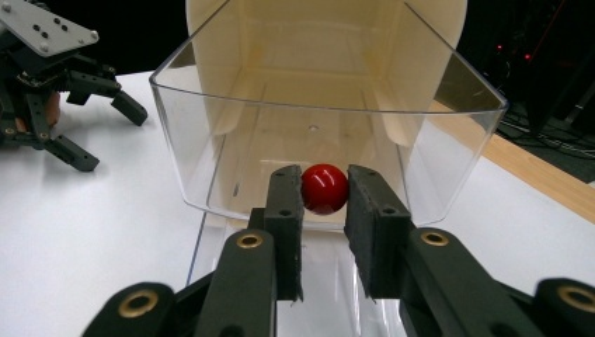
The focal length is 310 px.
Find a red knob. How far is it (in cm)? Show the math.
Position in the image: (323, 188)
Edge pixels: (325, 164), (325, 214)
Span in pixels = 214 − 164 = 50 px
Physical span ≈ 1.7 cm
Distance from the camera = focal length × physical span / span in pixels = 310 × 1.7 / 50 = 10.5 cm
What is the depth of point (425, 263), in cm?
6.2
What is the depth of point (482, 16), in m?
1.50
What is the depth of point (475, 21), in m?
1.51
